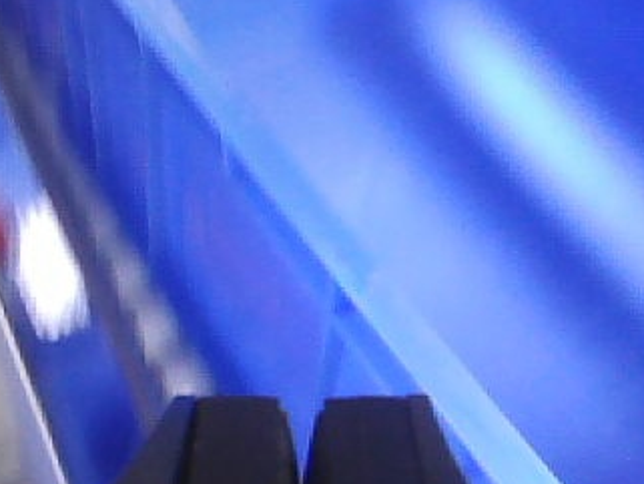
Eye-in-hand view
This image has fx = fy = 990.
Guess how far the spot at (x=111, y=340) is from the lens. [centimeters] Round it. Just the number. 46
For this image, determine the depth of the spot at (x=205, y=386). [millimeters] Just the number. 445
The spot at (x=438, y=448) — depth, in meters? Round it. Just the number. 0.10
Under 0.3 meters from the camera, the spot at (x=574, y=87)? No
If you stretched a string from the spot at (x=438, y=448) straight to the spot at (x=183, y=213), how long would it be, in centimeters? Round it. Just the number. 31
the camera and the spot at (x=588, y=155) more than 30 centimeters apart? Yes
